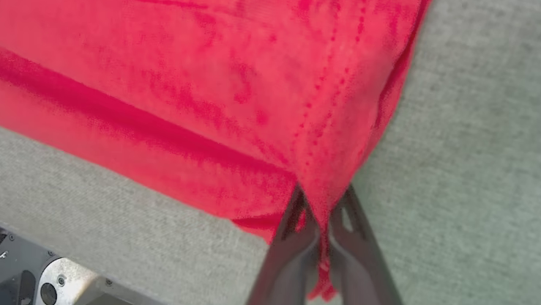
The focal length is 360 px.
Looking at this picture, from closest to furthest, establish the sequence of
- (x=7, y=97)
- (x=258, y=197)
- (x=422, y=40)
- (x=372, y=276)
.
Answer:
(x=372, y=276) → (x=422, y=40) → (x=258, y=197) → (x=7, y=97)

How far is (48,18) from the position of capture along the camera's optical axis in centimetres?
11.9

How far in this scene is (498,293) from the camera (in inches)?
3.57

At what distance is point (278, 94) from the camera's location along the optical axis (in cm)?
9.5

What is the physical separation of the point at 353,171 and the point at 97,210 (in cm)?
9.8

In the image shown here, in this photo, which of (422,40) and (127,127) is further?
(127,127)

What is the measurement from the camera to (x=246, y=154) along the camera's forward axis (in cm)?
10.9

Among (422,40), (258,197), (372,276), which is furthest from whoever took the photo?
(258,197)

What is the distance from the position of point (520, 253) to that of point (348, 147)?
2.16 inches

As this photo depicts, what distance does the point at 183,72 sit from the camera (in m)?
0.11

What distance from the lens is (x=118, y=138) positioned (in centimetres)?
12.3

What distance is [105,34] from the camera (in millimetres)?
113

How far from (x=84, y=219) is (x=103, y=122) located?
4.2 cm

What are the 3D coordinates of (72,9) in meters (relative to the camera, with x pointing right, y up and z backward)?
(-0.058, 0.043, -0.115)

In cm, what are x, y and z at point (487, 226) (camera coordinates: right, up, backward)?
(5.8, -2.0, -8.8)

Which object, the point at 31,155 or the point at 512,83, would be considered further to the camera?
the point at 31,155

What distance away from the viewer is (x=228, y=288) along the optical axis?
0.13 m

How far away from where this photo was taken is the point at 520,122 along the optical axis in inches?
3.20

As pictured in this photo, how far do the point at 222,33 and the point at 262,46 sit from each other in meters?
0.01

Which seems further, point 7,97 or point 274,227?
point 7,97

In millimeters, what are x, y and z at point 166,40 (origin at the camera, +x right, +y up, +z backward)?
(-29, 31, -106)

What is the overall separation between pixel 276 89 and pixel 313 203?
31mm

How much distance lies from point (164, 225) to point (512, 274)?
0.11m
